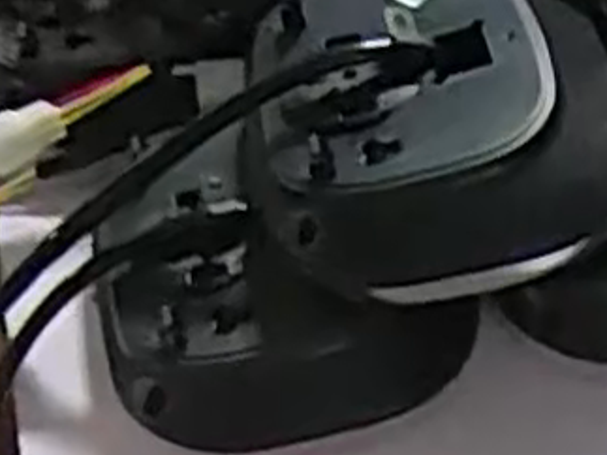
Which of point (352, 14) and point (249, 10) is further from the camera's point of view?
point (249, 10)

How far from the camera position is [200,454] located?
15.88 inches

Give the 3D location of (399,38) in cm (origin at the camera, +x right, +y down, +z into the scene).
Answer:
(2.9, -5.7, 41.1)

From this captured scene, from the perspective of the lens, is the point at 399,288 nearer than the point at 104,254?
Yes

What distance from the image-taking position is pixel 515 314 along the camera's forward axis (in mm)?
394

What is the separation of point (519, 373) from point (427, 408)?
29 millimetres

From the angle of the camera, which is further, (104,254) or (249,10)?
(249,10)

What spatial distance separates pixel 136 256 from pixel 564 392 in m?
0.138

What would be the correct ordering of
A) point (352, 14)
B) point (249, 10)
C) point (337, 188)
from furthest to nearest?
point (249, 10), point (352, 14), point (337, 188)

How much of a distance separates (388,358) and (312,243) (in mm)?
40

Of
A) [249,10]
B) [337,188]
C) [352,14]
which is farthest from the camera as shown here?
[249,10]

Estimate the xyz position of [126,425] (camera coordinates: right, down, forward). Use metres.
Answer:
(-0.054, 0.061, 0.423)

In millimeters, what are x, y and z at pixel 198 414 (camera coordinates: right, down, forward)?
(-31, 55, 402)

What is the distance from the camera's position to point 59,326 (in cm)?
44.0

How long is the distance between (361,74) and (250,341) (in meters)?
0.086

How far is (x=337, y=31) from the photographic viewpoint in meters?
0.426

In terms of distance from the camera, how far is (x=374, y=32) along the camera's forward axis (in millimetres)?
418

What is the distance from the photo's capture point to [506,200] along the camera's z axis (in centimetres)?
37.9

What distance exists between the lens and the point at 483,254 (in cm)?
37.9

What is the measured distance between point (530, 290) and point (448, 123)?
54 millimetres

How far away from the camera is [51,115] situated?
1.555ft

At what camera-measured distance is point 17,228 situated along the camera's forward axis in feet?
1.600

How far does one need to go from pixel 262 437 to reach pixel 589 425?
3.86 inches
